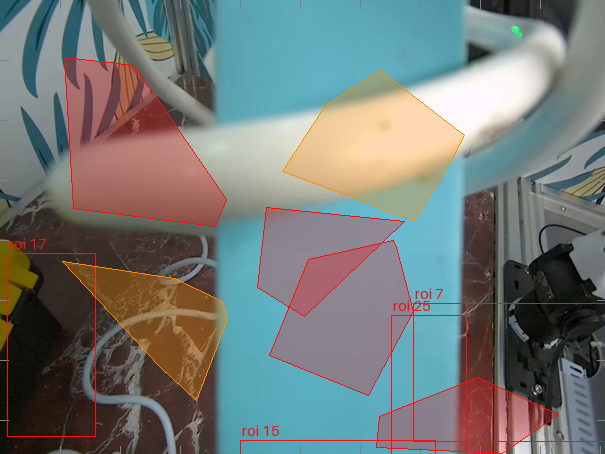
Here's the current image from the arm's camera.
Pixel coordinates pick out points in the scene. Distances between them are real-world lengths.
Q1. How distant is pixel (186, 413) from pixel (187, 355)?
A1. About 6.0 centimetres, straight-line.

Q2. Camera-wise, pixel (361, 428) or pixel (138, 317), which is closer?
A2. Pixel (361, 428), it seems.

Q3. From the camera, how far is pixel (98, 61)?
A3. The camera is 60.7 centimetres from pixel (98, 61).

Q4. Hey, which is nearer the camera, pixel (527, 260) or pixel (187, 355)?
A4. Pixel (187, 355), by the look of it.

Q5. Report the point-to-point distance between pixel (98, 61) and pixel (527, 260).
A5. ~81.3 centimetres

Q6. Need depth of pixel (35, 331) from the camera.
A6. Around 39.4 centimetres.

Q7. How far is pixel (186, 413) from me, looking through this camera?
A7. It's roughly 41.5 centimetres from the lens.

